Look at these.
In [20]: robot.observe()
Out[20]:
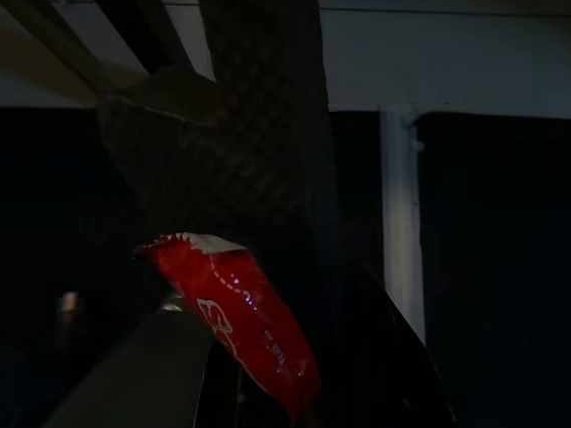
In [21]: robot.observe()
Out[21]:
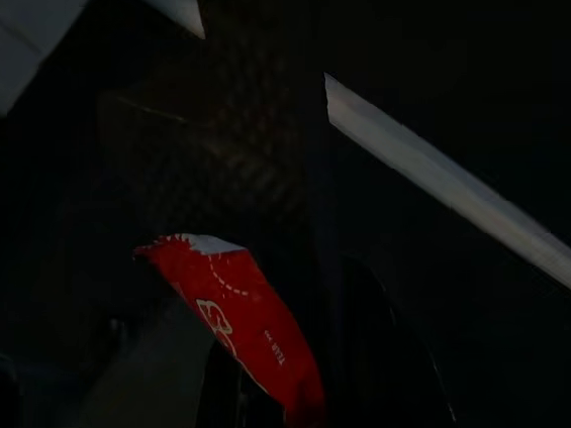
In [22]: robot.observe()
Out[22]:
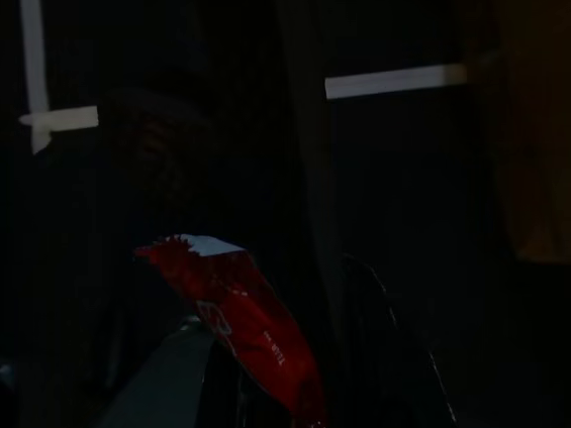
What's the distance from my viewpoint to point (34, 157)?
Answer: 0.622m
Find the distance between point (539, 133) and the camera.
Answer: 0.510m
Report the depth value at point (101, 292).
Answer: 0.614m
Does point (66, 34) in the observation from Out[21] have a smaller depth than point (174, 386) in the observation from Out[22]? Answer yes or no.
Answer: no
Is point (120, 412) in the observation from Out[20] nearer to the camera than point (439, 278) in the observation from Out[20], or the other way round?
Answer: point (120, 412) in the observation from Out[20]
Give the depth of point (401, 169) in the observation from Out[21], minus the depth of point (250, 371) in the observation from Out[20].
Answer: 0.550m
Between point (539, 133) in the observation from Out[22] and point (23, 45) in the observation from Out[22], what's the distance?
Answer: 0.776m
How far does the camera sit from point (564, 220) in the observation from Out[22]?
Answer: 0.506m
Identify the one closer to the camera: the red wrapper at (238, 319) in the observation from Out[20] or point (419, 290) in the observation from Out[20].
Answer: the red wrapper at (238, 319) in the observation from Out[20]
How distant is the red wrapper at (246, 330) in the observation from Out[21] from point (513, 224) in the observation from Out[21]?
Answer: 0.646m
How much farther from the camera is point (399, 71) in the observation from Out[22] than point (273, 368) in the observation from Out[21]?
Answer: 0.599m
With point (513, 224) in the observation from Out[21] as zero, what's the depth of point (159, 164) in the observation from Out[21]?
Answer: -0.496m
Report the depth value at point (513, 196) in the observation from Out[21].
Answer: 0.604m
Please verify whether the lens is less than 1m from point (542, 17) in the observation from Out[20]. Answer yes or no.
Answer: yes
